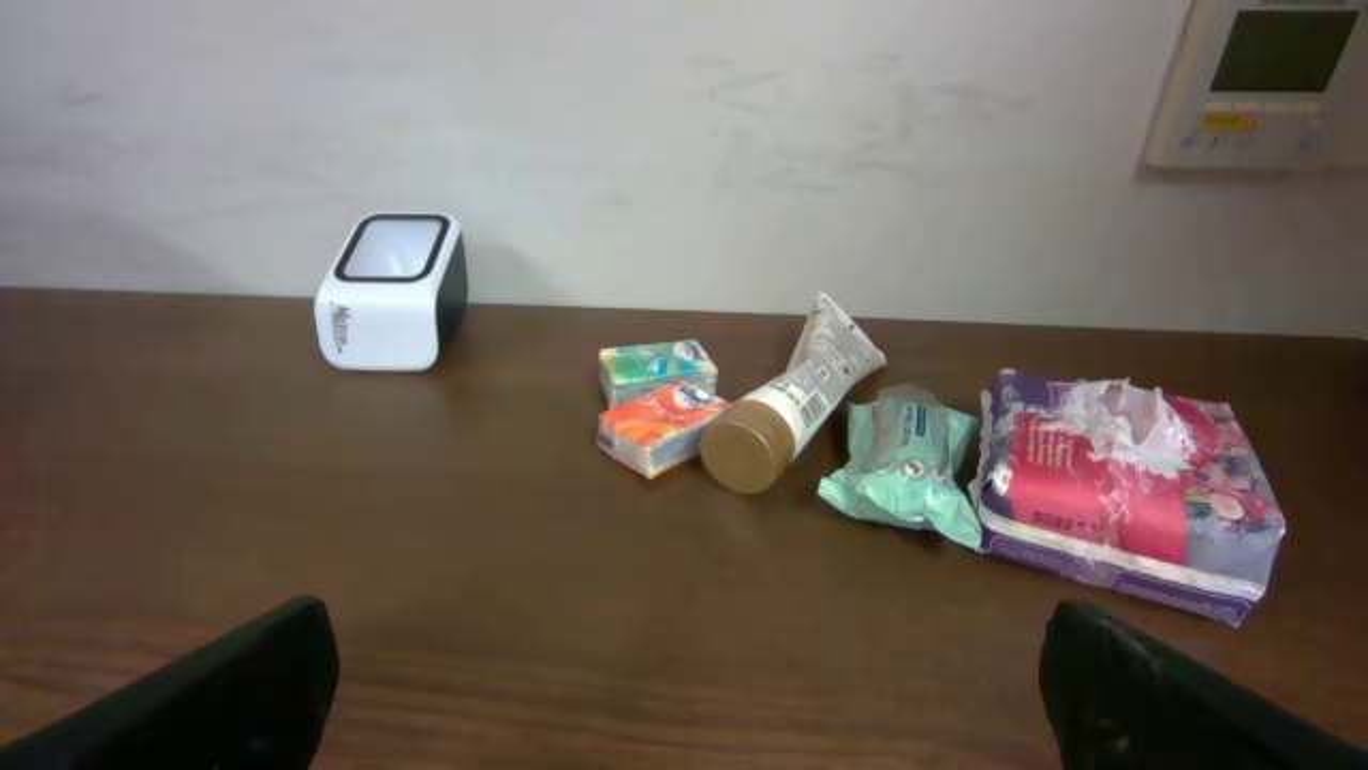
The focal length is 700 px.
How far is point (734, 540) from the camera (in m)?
0.362
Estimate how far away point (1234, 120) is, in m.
0.520
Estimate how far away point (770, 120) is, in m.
0.561
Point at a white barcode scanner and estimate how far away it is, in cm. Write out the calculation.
Pixel: (392, 291)
Edge pixels: (319, 291), (467, 291)
Apparent size = 467 - 319 = 148 px
Real size ≈ 11.3 cm
Distance = focal length × real size / apparent size = 700 × 11.3 / 148 = 53.4 cm
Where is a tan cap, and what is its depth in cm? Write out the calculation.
Pixel: (749, 437)
Edge pixels: (716, 479), (779, 415)
Apparent size = √((779 - 716)² + (479 - 415)²) = 90 px
Real size ≈ 5.2 cm
Distance = focal length × real size / apparent size = 700 × 5.2 / 90 = 40.4 cm
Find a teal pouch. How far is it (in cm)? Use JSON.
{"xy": [890, 488], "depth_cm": 35.0}
